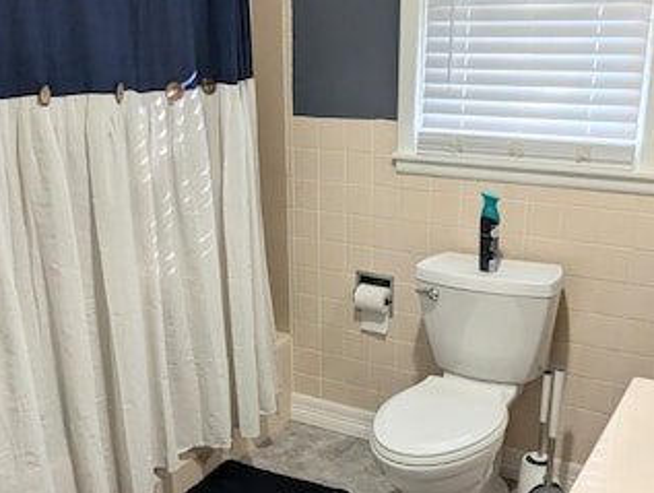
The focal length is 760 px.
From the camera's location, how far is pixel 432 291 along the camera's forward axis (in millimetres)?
2247

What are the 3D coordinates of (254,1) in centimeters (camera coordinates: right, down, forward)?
(-24, -81, 263)

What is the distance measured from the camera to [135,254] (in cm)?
208

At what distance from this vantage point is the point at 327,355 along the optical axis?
9.20 feet

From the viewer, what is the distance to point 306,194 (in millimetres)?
2678

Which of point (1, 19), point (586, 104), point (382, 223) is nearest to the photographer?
point (1, 19)

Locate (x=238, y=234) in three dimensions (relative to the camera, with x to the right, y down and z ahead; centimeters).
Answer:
(-27, -3, 237)

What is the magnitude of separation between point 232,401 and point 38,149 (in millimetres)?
1076

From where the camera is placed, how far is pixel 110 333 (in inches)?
80.8

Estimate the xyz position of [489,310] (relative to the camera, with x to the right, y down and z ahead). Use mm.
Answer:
(469, 185, 2165)

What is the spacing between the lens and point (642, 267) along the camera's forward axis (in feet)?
7.07

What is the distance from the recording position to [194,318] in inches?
91.4

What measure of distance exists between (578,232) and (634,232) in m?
0.16

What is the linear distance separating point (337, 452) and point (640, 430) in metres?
1.57

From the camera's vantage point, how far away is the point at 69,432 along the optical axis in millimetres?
1976

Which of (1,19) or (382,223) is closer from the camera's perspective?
(1,19)

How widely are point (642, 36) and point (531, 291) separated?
2.43 feet

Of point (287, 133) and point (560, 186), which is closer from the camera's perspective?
point (560, 186)

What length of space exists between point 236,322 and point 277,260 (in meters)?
0.44

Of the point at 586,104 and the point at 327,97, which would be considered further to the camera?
the point at 327,97

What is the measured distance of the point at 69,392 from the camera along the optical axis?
1.94 metres

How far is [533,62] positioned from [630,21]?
28 cm

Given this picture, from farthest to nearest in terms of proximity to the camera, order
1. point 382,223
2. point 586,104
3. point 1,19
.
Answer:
point 382,223 > point 586,104 > point 1,19
